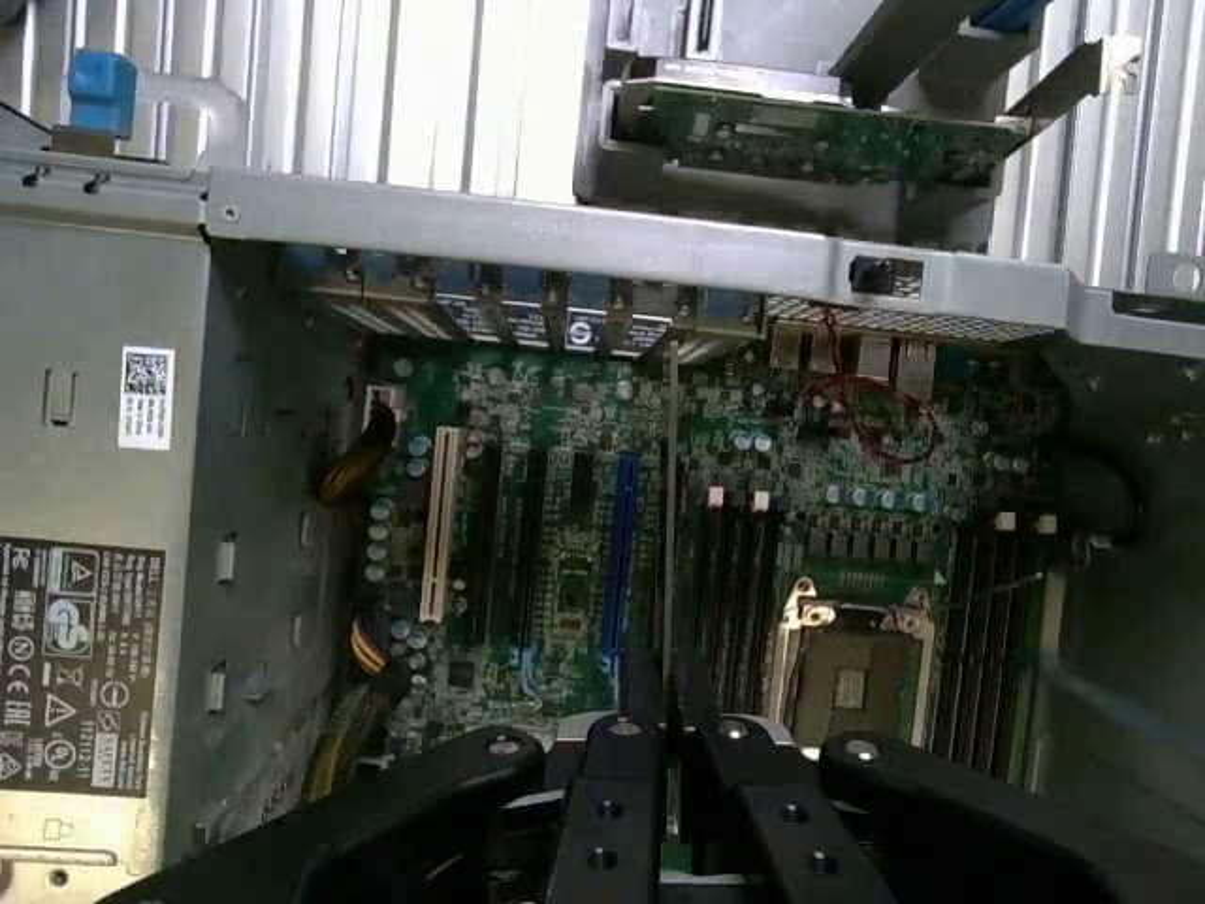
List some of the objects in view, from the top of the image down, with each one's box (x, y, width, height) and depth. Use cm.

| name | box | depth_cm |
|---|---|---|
| blue plastic latch | [68, 49, 69, 90] | 18.8 |
| green motherboard | [358, 341, 704, 412] | 34.3 |

